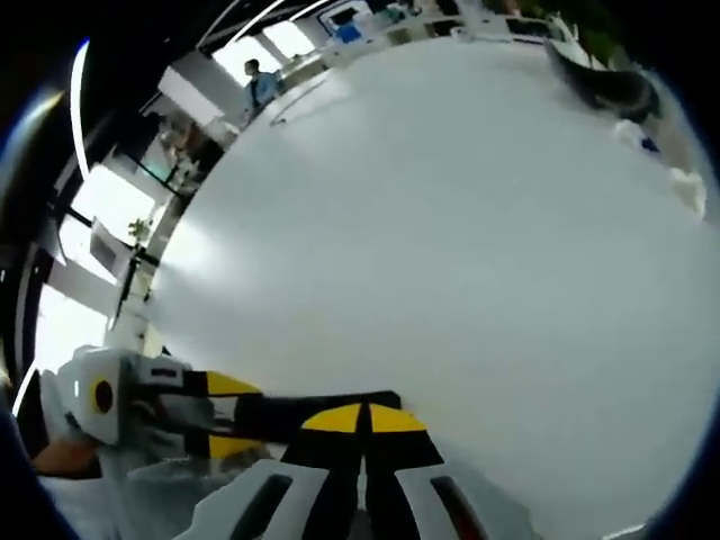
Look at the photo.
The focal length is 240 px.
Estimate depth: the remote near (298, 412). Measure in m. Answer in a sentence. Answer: From the lens, the remote near (298, 412) is about 0.149 meters away.
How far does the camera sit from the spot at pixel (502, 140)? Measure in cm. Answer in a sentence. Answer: The estimated depth of the spot at pixel (502, 140) from the camera is 16.5 centimeters.
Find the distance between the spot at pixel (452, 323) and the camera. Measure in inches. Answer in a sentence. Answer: The spot at pixel (452, 323) sits 5.3 inches from the camera.
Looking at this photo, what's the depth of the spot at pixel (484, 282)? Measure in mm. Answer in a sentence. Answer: The camera sees the spot at pixel (484, 282) at a depth of 134 millimeters.
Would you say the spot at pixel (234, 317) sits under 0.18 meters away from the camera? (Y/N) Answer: N
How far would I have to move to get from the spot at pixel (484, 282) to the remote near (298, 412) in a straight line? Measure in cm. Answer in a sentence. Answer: The spot at pixel (484, 282) and the remote near (298, 412) sit about 15.2 centimeters from each other.
